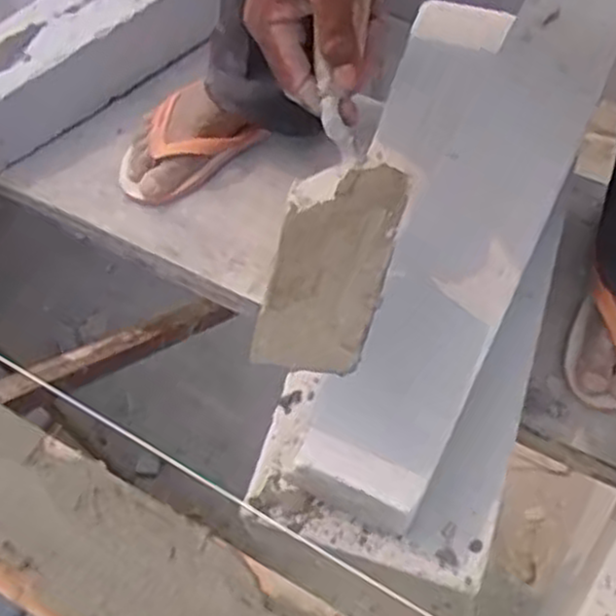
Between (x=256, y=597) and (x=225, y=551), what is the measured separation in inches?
1.47

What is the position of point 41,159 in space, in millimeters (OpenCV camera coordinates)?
(-319, -178, 939)

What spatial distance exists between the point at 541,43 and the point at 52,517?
569 millimetres

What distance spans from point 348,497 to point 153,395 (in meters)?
2.234

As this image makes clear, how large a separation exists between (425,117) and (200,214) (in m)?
0.309

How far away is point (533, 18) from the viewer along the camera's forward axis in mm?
722

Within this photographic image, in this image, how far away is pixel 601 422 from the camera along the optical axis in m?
0.748

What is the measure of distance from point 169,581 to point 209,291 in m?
0.404

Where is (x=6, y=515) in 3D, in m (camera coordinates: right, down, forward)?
(-0.215, 0.147, 0.554)

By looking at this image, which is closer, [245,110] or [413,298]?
[413,298]

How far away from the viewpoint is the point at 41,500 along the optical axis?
1.829 feet

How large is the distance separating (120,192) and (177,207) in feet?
0.239

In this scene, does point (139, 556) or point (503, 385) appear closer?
point (139, 556)

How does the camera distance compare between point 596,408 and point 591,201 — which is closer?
point 596,408

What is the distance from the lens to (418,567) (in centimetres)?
61.1

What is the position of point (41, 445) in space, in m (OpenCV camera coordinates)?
(-0.198, 0.102, 0.580)

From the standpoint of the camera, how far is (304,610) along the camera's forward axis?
51.7 cm

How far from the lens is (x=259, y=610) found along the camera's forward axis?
20.27 inches

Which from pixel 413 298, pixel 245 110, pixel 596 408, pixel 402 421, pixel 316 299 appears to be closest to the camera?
pixel 316 299

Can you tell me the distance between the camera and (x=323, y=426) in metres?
0.562

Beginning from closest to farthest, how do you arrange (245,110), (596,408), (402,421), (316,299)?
1. (316,299)
2. (402,421)
3. (596,408)
4. (245,110)

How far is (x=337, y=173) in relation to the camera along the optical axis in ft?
1.676

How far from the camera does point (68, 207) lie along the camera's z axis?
0.897 m
